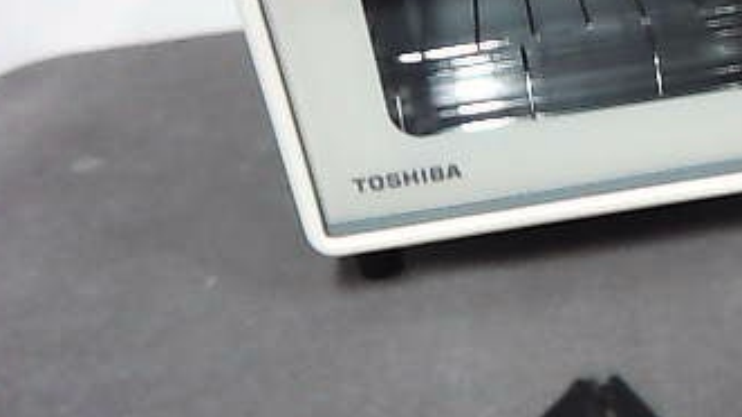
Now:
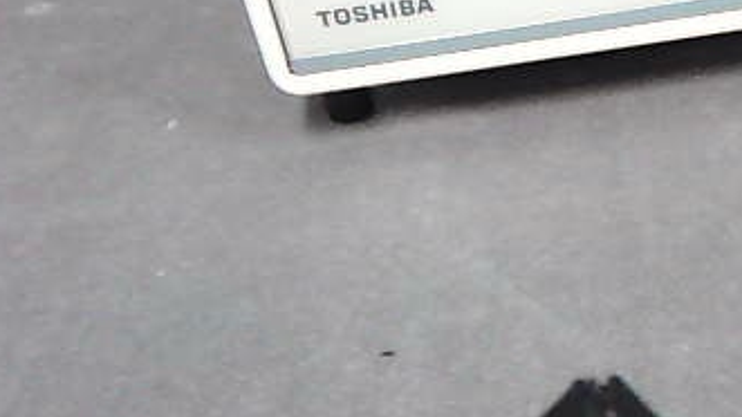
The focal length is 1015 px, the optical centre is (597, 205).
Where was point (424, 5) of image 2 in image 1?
[453, 172]
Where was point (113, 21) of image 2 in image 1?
[156, 177]
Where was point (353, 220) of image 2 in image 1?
[382, 379]
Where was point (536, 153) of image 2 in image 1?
[558, 310]
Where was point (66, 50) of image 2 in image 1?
[111, 206]
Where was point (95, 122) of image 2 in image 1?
[138, 279]
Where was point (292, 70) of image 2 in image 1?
[328, 233]
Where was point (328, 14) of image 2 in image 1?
[363, 181]
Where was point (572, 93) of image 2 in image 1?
[592, 248]
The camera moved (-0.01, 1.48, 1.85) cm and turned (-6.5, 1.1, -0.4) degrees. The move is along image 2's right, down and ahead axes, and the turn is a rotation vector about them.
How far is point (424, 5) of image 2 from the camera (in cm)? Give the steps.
Same point in image 1: (453, 172)
Lens distortion: small
With the camera's turn undone = (453, 172) rotated by (6.5, -1.1, 0.4) degrees = (432, 54)
Disparity in y = 54 - 5 = 49 px
Pixels from centre = 54 - 205 = -151 px
Depth = (focal length * move down - pixels from centre * move ahead) / disparity = (1015 * 1.48 - (-151) * 1.85) / 49 = (1502.2 - (-279.35)) / 49 = 1781.55 / 49 = 36.4 cm
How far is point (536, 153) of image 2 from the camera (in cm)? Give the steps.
Same point in image 1: (558, 310)
Lens distortion: small
With the camera's turn undone = (558, 310) rotated by (6.5, -1.1, 0.4) degrees = (538, 194)
Disparity in y = 194 - 153 = 41 px
Pixels from centre = 194 - 205 = -11 px
Depth = (focal length * move down - pixels from centre * move ahead) / disparity = (1015 * 1.48 - (-11) * 1.85) / 41 = (1502.2 - (-20.35)) / 41 = 1522.55 / 41 = 37.1 cm
